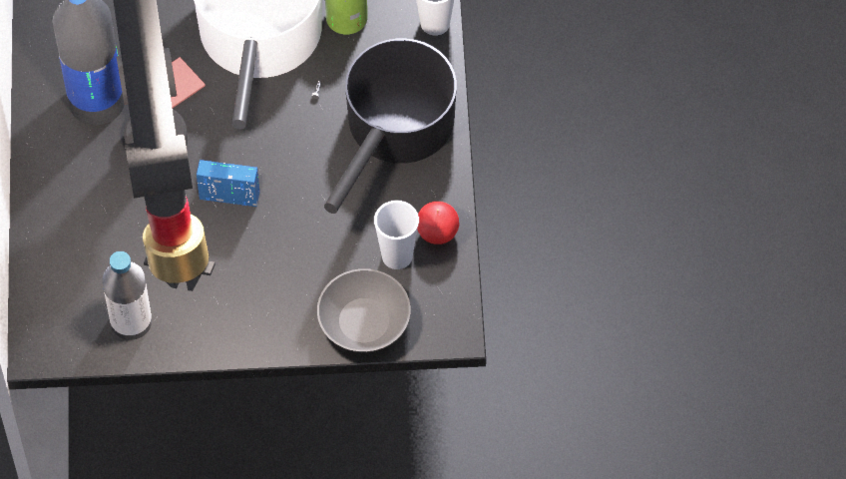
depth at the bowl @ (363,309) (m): 4.7
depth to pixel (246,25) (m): 4.9
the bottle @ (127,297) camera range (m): 4.5
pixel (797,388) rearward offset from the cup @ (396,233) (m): 0.9
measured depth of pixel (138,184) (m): 4.1
